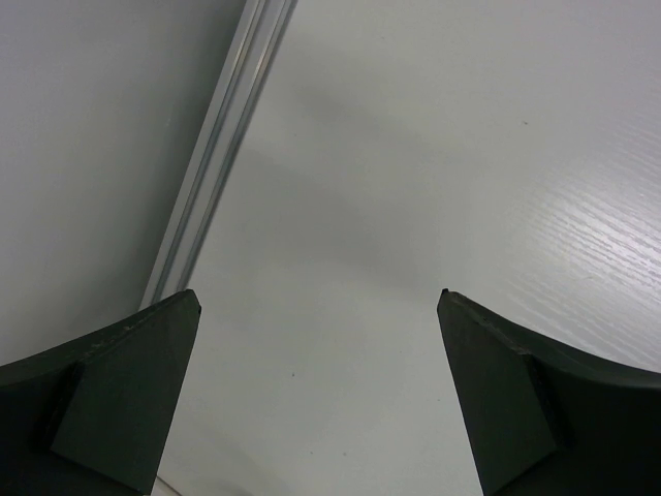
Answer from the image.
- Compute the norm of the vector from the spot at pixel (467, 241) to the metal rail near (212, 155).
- around 197 mm
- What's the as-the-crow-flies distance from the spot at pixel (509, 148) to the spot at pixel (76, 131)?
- around 307 mm
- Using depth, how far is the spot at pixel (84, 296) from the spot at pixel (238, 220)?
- around 223 mm
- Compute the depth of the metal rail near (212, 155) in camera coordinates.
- around 310 mm
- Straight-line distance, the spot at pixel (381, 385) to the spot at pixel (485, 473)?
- around 182 mm
